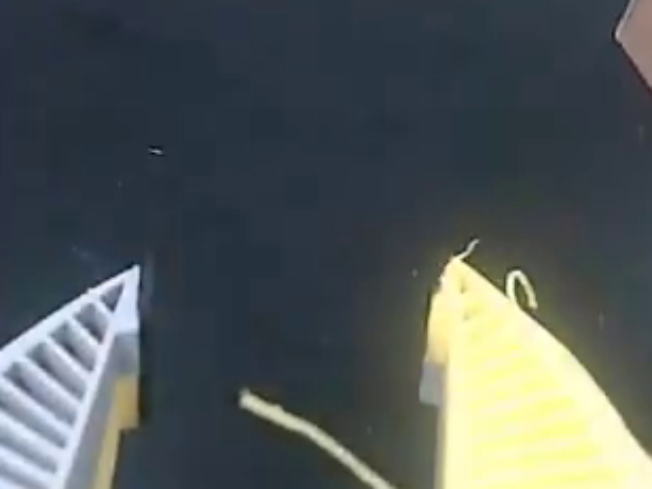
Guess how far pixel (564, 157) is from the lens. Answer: The depth is 29.7 centimetres.
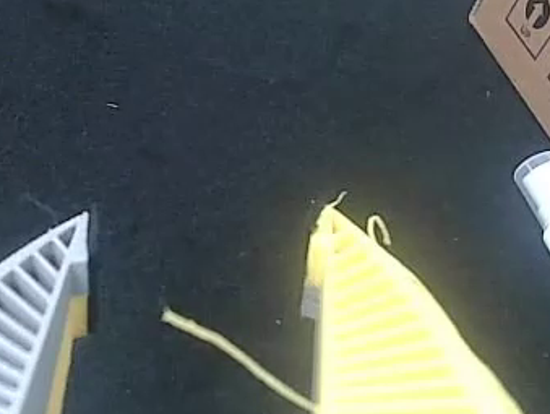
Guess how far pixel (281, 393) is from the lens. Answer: The depth is 21.5 centimetres.
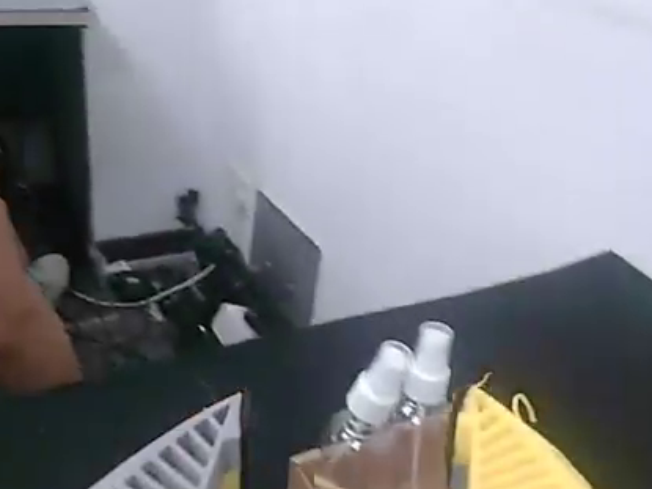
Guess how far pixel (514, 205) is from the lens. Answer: The depth is 91.6 centimetres.
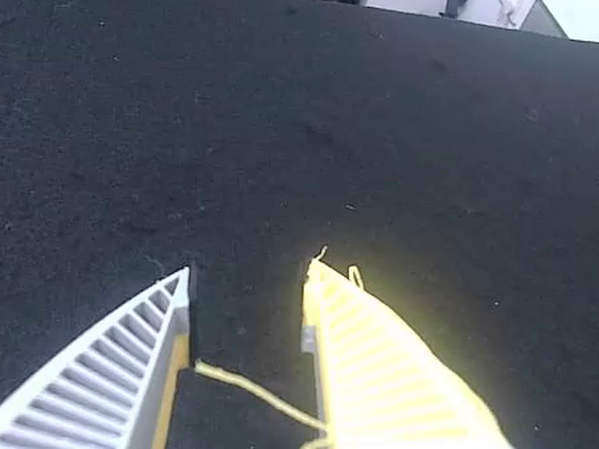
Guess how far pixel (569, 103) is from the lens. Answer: The depth is 38.9 centimetres.
